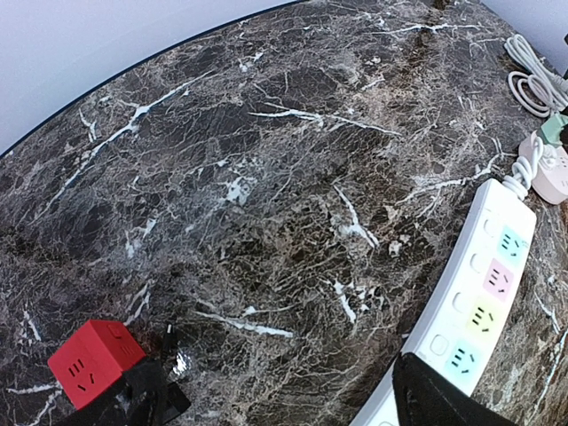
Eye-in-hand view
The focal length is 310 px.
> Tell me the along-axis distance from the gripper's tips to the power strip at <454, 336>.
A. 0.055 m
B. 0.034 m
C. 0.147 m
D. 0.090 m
D. 0.090 m
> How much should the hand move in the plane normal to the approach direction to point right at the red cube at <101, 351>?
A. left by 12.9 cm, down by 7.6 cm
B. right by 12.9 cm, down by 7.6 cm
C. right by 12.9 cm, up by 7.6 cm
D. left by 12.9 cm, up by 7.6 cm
A. left by 12.9 cm, down by 7.6 cm
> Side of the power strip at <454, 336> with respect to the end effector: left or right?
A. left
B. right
B. right
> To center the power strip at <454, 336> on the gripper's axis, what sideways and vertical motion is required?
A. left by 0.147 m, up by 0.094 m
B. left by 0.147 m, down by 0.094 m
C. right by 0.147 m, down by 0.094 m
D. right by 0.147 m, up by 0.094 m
C. right by 0.147 m, down by 0.094 m
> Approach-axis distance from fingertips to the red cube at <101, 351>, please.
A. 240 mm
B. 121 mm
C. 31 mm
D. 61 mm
D. 61 mm
